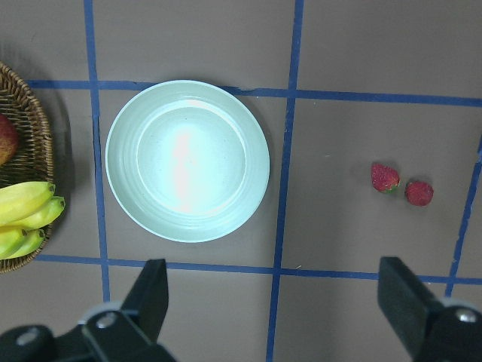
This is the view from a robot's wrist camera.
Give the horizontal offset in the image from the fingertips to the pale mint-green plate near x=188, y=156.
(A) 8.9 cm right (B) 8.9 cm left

(B)

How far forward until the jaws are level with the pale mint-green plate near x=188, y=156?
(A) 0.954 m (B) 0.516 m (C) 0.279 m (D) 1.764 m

(C)

